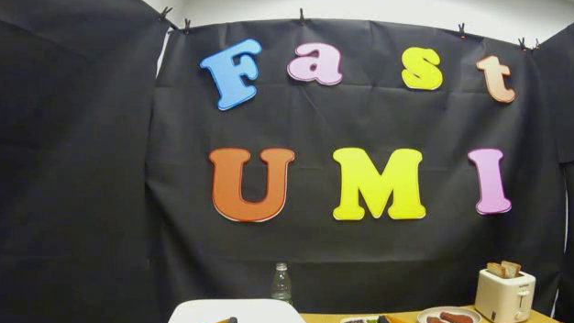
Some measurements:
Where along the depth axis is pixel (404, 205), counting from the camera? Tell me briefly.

Maybe 981 mm.

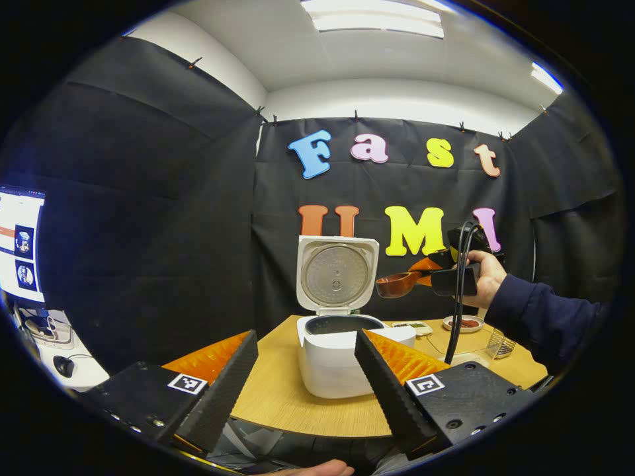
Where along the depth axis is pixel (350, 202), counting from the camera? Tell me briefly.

Maybe 1099 mm.

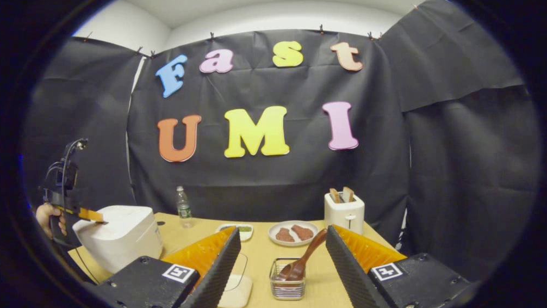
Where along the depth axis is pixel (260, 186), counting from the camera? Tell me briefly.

Maybe 911 mm.

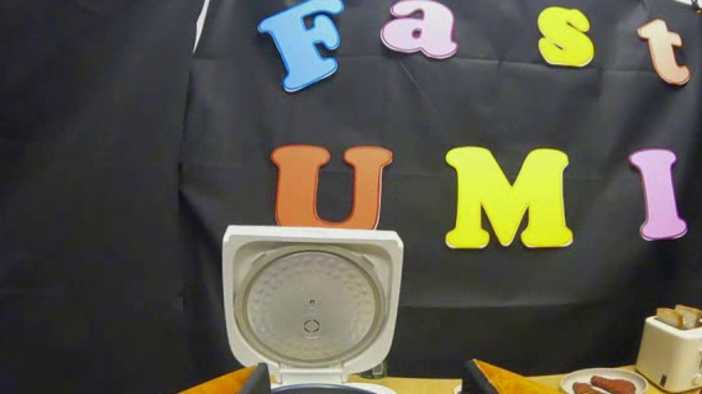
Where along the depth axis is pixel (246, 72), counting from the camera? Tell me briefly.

Maybe 1088 mm.

